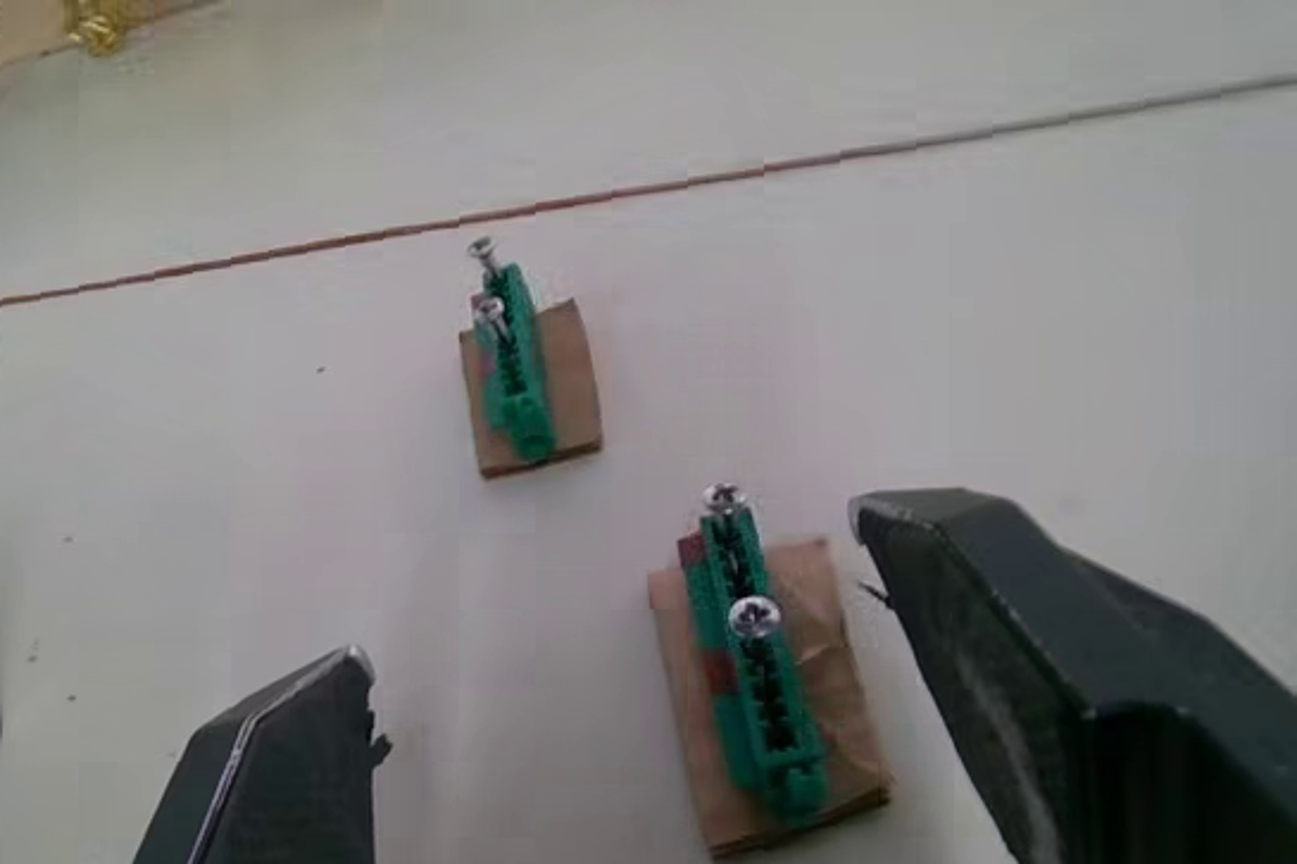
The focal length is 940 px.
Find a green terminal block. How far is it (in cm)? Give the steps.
Position in the image: (769, 739)
Edges: (702, 519), (796, 824)
Span in pixels = √((796 − 702)² + (824 − 519)²) = 319 px
Real span ≈ 4.6 cm
Depth = focal length × real span / span in pixels = 940 × 4.6 / 319 = 13.6 cm
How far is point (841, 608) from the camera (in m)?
0.144
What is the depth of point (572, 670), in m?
0.147
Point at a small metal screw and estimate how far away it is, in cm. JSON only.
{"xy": [755, 617], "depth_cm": 13.2}
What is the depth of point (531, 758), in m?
0.138
